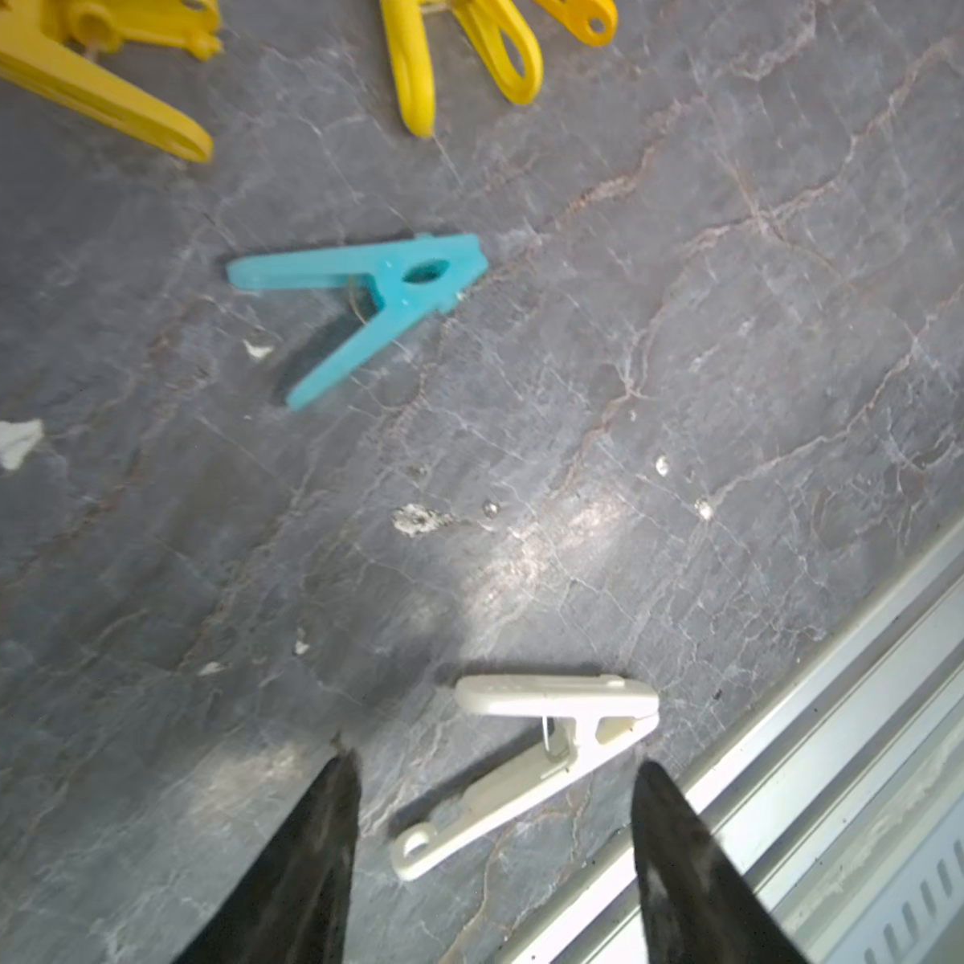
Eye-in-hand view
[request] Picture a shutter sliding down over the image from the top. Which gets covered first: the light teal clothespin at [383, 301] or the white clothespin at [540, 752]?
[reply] the light teal clothespin
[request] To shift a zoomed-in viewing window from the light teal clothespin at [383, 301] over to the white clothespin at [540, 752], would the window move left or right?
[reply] right
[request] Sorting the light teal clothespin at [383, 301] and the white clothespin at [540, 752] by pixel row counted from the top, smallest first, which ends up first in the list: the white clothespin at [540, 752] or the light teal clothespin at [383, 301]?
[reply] the light teal clothespin
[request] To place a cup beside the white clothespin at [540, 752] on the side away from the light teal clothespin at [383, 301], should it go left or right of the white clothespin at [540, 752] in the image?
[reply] right
